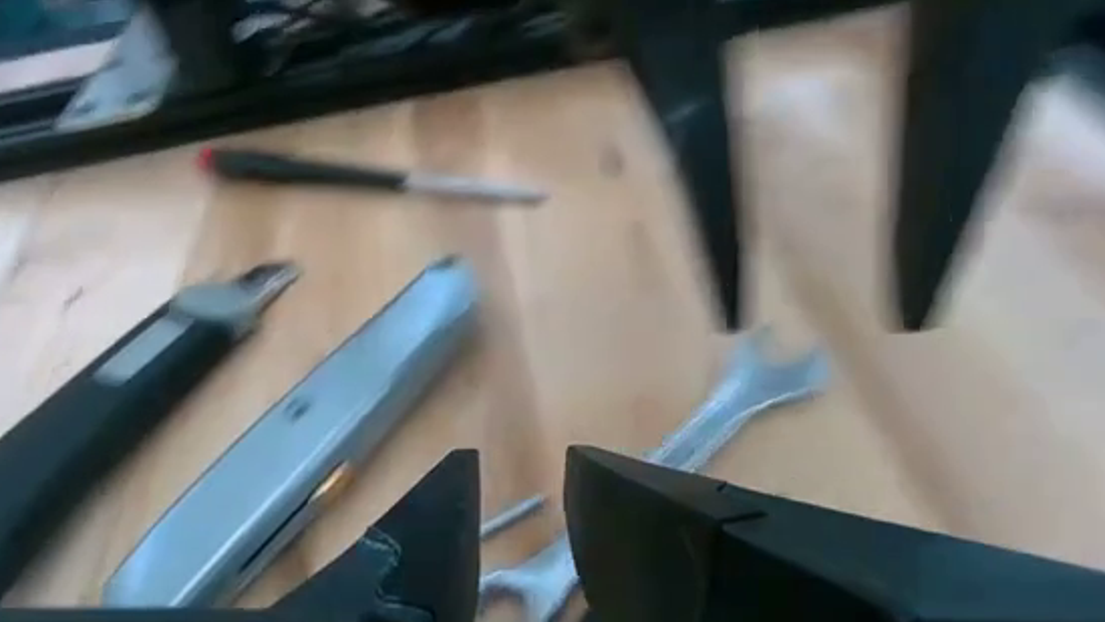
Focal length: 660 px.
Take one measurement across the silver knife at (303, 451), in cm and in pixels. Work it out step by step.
Actual span ≈ 2.9 cm
Edges: (265, 413), (333, 481)
Span in the image = √((333 - 265)² + (481 - 413)²) = 96 px
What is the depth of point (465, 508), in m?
0.08
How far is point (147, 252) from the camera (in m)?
0.29
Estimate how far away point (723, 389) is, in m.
0.19
